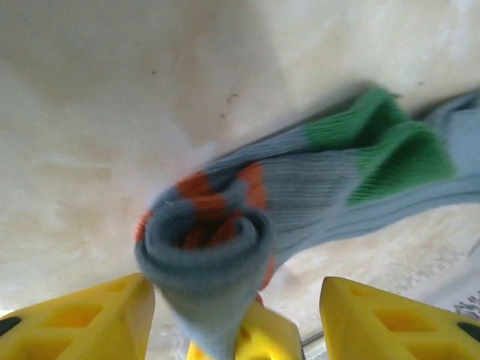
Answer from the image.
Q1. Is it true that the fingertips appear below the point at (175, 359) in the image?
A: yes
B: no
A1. B: no

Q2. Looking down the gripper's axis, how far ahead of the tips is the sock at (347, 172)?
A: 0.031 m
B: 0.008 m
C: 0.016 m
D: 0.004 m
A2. A: 0.031 m

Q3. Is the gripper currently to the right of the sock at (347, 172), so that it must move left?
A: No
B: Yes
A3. A: No

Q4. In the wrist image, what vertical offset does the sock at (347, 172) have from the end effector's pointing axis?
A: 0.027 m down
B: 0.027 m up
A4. B: 0.027 m up

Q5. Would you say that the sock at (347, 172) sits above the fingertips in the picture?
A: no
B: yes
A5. B: yes

